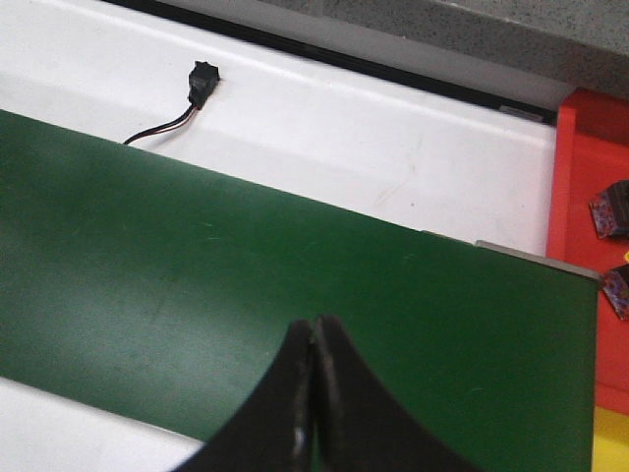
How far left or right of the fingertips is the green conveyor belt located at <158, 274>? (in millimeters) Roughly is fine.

90 to the left

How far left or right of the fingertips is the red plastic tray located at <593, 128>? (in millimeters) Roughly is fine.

235 to the right

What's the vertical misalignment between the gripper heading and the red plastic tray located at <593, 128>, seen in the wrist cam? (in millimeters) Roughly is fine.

4 up

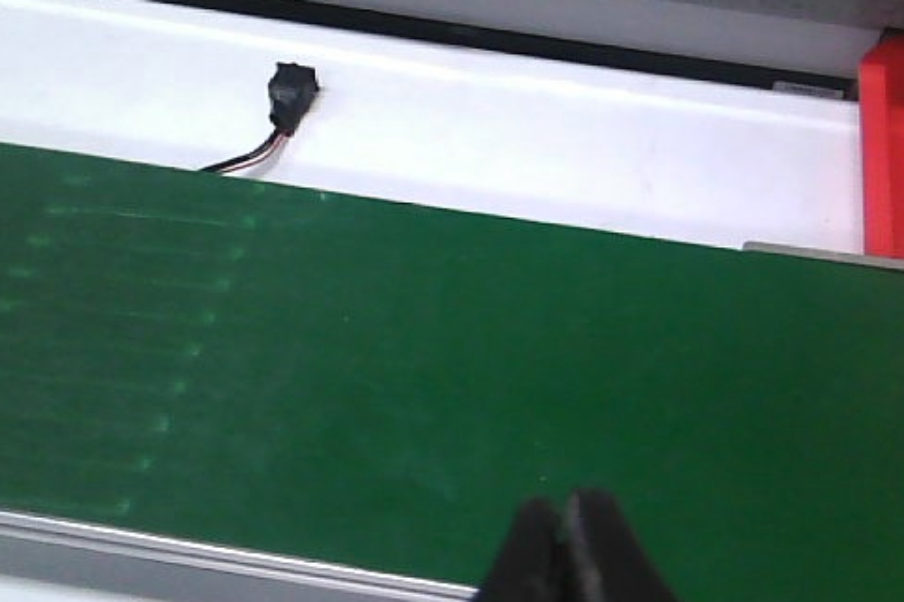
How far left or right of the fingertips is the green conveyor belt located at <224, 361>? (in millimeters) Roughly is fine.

121 to the left

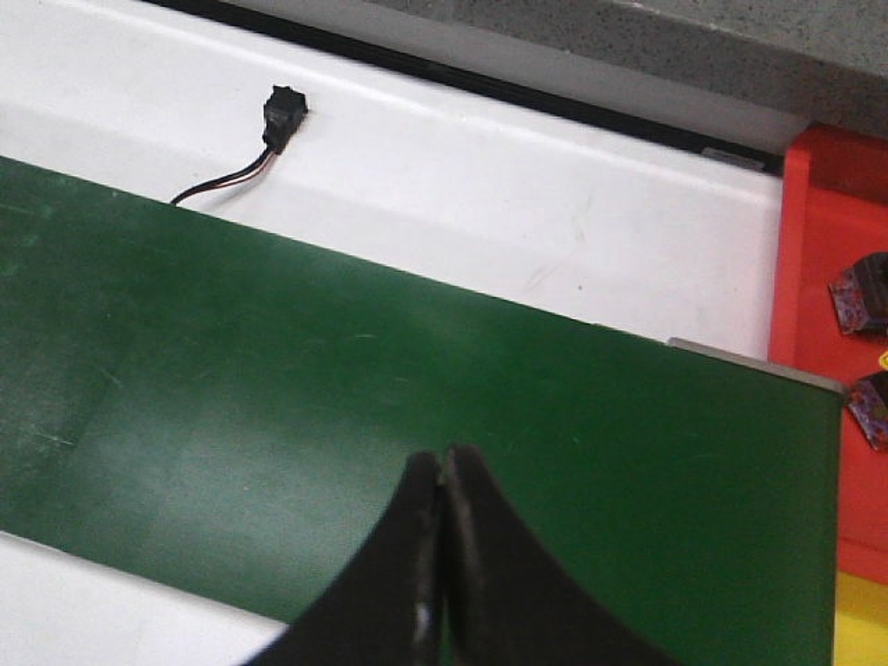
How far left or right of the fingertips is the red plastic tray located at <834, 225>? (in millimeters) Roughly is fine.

232 to the right

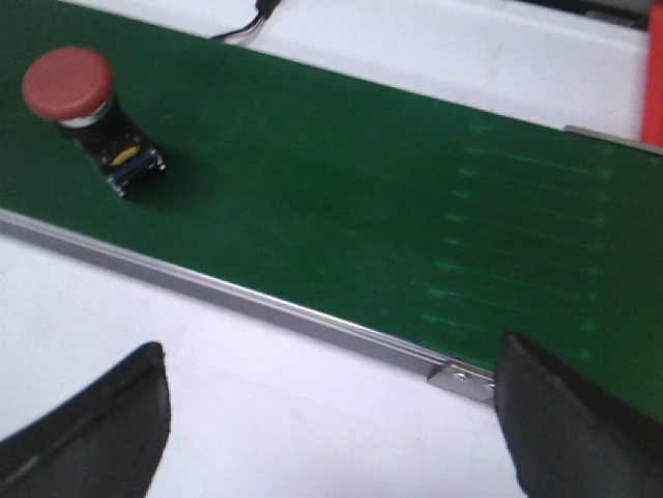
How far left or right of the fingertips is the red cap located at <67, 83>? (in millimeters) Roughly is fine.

112 to the left

